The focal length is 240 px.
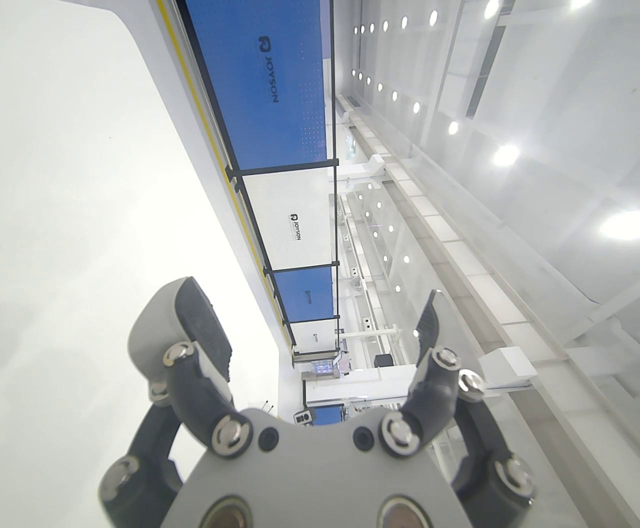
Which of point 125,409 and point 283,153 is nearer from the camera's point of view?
point 125,409

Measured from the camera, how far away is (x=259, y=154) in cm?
213.6

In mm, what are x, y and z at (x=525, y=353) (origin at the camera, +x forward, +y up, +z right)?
(3533, -1189, 3364)

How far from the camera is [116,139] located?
0.257 metres

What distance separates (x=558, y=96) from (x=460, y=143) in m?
2.098

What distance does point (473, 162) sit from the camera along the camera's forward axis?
496.1cm

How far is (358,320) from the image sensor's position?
6.648 metres

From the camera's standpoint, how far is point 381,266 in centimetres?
772.8

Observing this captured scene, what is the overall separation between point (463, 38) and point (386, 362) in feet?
23.309

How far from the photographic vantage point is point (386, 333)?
614.7cm

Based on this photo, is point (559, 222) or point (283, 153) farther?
point (559, 222)

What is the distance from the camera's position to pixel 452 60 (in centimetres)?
504.9

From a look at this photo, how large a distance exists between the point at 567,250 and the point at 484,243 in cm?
149.7

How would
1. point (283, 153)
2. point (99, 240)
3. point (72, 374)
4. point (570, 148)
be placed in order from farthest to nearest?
point (570, 148) > point (283, 153) > point (99, 240) > point (72, 374)

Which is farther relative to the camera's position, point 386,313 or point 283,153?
point 386,313

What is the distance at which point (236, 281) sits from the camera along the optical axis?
58.3 centimetres

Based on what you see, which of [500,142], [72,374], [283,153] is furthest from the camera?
[500,142]

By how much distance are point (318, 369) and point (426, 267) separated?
3979mm

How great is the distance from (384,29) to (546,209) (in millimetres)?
7959

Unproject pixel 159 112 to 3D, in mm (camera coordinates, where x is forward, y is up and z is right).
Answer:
(341, 257, -241)

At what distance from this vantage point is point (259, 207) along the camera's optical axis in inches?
98.04

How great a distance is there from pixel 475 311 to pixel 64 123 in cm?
590.8

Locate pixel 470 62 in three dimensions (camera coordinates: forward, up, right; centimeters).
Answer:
(463.5, 462.9, 329.7)
